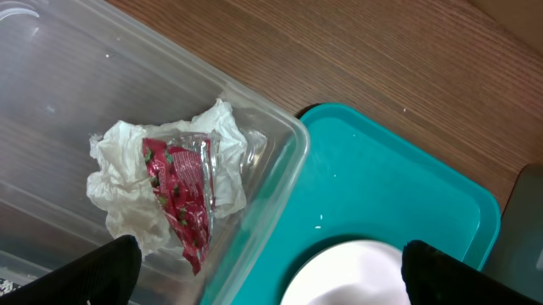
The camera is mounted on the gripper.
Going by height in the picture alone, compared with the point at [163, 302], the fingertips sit higher.
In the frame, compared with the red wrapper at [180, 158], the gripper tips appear lower.
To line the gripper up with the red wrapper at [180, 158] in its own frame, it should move 7.9 cm to the left and 3.5 cm down.
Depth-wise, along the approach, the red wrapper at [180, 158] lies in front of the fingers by 14.0 cm.
